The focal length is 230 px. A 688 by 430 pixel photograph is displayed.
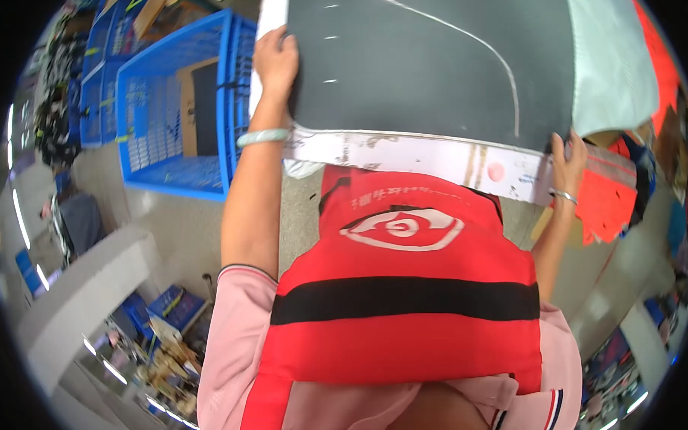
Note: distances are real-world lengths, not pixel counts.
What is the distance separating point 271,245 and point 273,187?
7.7 cm

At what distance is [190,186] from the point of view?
754mm

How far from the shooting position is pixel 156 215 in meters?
1.479

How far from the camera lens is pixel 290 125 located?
0.367 meters

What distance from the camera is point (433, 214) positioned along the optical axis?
0.237m

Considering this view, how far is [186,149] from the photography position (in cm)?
110.7

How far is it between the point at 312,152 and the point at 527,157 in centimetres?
38.5

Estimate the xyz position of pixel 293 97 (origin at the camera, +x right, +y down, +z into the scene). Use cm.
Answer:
(-8.5, -19.4, 34.4)

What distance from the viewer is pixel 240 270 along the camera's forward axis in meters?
0.238

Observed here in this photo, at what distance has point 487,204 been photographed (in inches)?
12.80

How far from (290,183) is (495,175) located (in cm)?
103.0

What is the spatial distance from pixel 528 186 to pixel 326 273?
1.278ft

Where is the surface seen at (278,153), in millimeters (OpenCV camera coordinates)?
(-89, -82, 296)

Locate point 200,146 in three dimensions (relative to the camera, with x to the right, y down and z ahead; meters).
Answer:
(-0.818, -0.382, 1.091)

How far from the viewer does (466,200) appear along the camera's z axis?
0.299m

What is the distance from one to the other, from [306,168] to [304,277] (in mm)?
762

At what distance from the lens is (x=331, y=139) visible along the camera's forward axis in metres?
0.370
